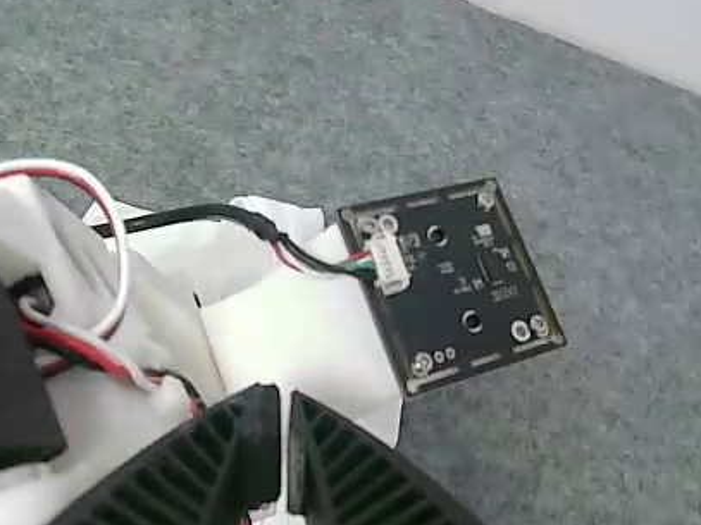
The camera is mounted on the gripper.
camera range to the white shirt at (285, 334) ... 15.4 cm.
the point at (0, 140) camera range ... 37.6 cm.
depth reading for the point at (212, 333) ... 16.5 cm.
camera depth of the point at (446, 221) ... 15.3 cm.
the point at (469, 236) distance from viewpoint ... 15.4 cm.
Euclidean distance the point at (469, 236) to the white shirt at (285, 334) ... 4.1 cm.
